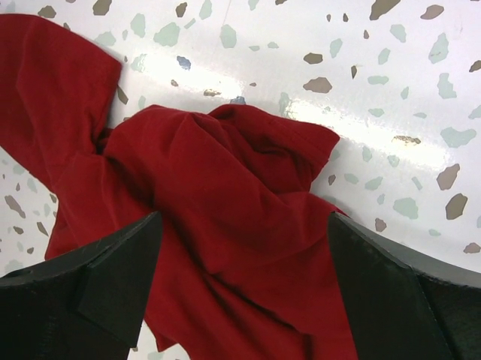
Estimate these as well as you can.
Is the fingertip distance to the red cloth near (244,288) shorter than 120 mm? Yes or no? Yes
